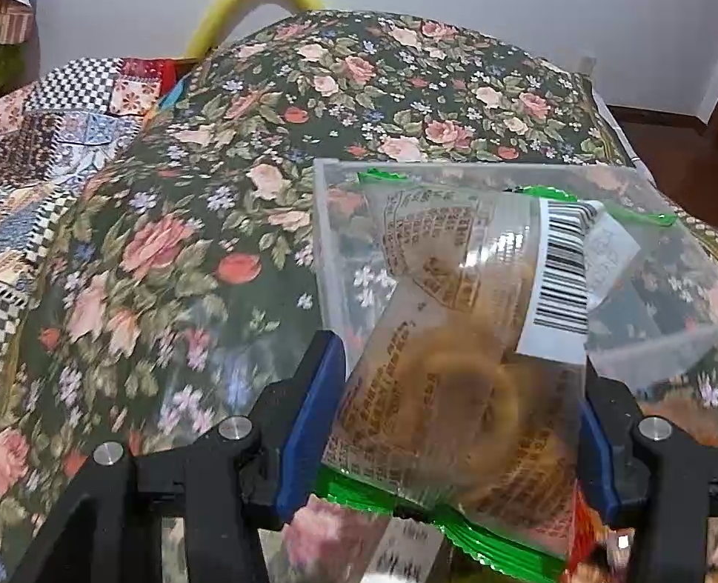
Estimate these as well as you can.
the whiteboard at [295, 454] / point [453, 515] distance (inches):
Can't see any whiteboard.
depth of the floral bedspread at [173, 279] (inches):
11.6
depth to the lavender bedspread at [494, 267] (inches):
Lavender bedspread not visible.
